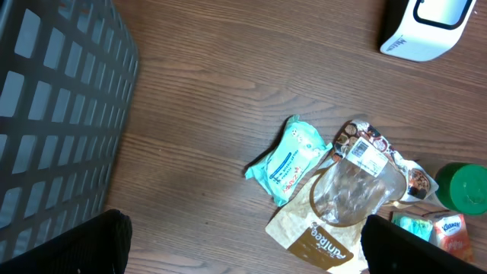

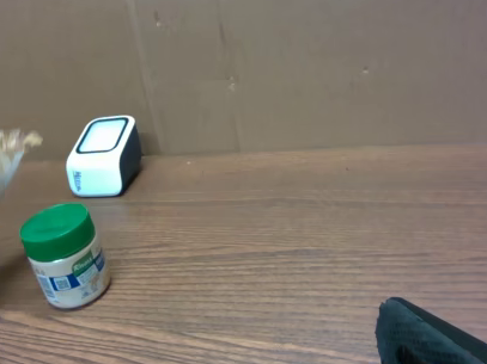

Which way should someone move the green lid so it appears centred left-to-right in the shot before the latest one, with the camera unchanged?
Left.

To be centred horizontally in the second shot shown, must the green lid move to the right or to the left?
Right.

